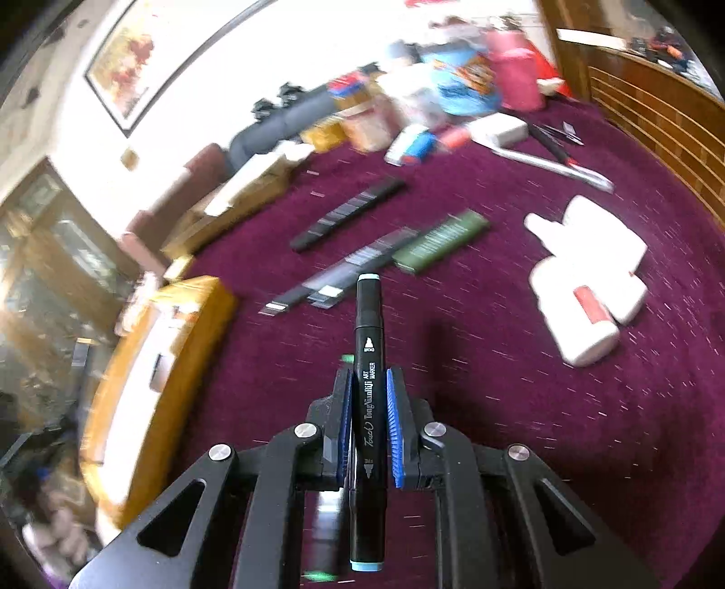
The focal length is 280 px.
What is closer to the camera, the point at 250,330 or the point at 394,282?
the point at 394,282

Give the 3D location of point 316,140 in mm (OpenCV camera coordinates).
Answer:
(-99, -349, 504)

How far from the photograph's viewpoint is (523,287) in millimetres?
166

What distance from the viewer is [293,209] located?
0.386 meters

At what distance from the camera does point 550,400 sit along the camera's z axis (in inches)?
4.73

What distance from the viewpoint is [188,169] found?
4.265 ft

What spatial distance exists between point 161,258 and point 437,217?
58.31 inches

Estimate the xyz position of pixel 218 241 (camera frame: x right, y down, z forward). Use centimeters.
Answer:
(-27.3, -12.3, 46.2)

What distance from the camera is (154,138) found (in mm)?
1442

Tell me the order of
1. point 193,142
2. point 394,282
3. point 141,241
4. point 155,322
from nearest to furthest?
point 394,282
point 155,322
point 141,241
point 193,142

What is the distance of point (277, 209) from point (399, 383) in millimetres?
397

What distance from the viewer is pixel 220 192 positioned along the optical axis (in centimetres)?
52.0

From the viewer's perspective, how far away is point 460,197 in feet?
0.806

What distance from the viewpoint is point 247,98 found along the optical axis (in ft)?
4.262

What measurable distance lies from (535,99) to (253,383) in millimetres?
525

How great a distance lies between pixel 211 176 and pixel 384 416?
6.268 ft

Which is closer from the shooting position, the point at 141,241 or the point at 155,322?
the point at 155,322

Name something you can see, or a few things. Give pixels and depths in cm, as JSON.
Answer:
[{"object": "tray", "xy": [181, 299], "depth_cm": 34.5}]
